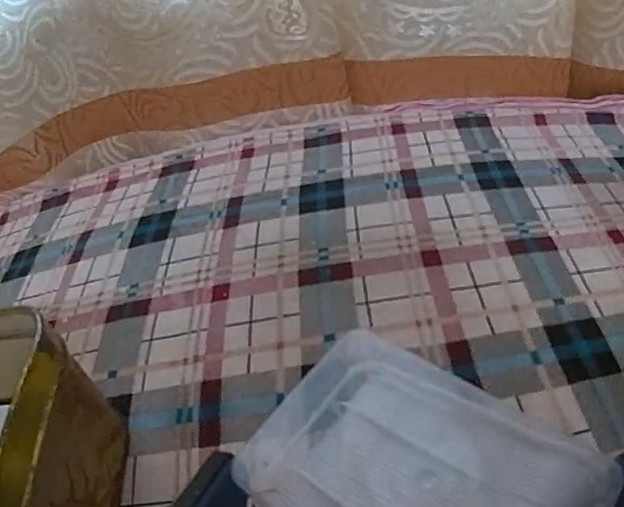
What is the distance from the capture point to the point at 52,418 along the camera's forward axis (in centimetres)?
10.9

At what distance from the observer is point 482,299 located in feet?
0.552

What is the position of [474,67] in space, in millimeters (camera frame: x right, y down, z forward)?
(94, -118, 279)

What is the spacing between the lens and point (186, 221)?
0.769 feet

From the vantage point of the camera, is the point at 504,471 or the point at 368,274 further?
the point at 368,274

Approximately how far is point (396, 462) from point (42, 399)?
88 millimetres

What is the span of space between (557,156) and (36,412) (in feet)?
0.829

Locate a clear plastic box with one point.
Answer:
(432, 499)

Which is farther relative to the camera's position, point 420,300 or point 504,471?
point 420,300

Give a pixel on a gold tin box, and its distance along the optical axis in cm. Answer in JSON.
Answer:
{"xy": [27, 418], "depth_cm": 10.1}

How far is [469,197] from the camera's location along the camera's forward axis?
215mm

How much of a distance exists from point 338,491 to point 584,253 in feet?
0.470

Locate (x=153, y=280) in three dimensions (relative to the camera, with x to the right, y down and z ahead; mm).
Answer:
(-69, 10, 207)

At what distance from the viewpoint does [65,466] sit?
109 millimetres

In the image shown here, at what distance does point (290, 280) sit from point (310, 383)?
3.10 inches

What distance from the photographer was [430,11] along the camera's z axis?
256mm

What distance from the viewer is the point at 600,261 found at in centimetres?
17.4

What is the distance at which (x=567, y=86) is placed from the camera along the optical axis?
0.286m

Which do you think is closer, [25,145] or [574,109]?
[574,109]
